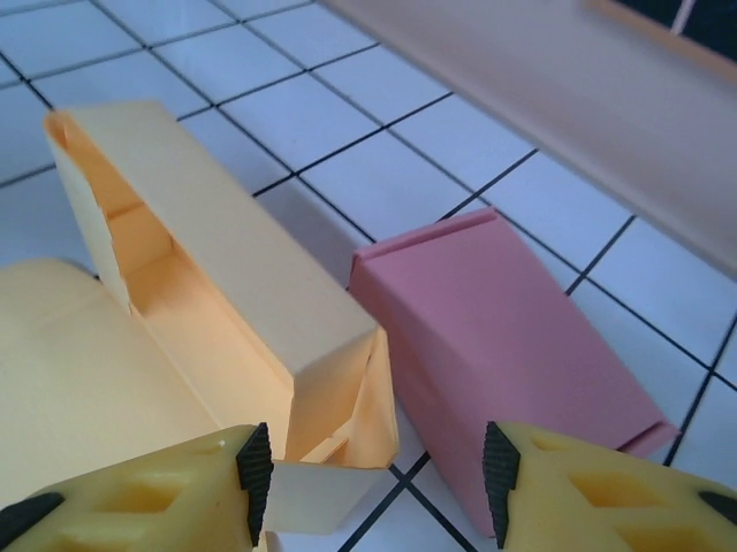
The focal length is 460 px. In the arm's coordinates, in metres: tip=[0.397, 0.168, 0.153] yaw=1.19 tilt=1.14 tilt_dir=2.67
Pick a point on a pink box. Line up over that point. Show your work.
Pink box: at (507, 345)
Spot straight below the gripper: (316, 550)
Offset right in the picture ≈ 0.088 m
Offset up in the picture ≈ 0.088 m
Picture right, in the arm's axes = (cos(yaw), sin(yaw)) = (cos(1.19), sin(1.19)) = (0.372, 0.928)
Picture up, in the arm's axes = (-sin(yaw), cos(yaw)) = (-0.928, 0.372)
Move = offset right · picture right + offset up · picture up = 0.088 · (0.372, 0.928) + 0.088 · (-0.928, 0.372) = (-0.049, 0.114) m
Goal = tip + move = (0.397, 0.168) + (-0.049, 0.114) = (0.348, 0.282) m
Distance to move = √((-0.049)² + 0.114²) = 0.124 m
Lined up already (within 0.02 m)? 0.124 ≥ 0.02, so no
